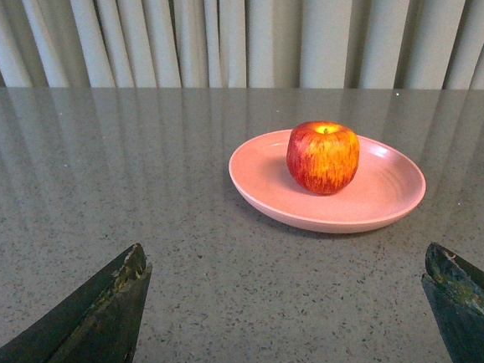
Prompt: does the gripper need to shift right to line up with the apple
Response: yes

Prompt: how much further forward from the fingertips to the apple
Response: Looks like 7.6 in.

Prompt: How much further along its pointing direction must the tool tip go to reach the level of the plate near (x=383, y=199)?
Response: 7.7 in ahead.

Prompt: Give the lateral move that would center the gripper on the plate.
Response: Just about 4.8 in to the right.

